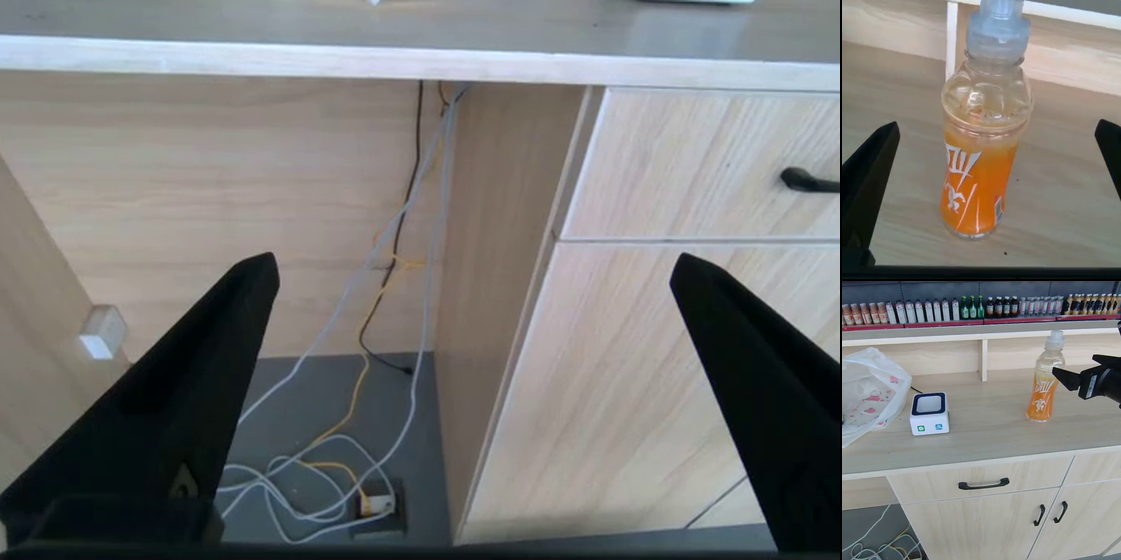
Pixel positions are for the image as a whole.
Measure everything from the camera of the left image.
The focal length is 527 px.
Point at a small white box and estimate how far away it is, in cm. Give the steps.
Position in the image: (100, 330)
Edges: (92, 359), (115, 309)
Span in pixels = √((115 − 92)² + (359 − 309)²) = 55 px
Physical span ≈ 10.4 cm
Depth = focal length × physical span ÷ span in pixels = 527 × 10.4 ÷ 55 = 99.7 cm
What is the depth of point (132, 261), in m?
1.012
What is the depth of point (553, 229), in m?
0.399
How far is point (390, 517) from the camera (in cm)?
104.4
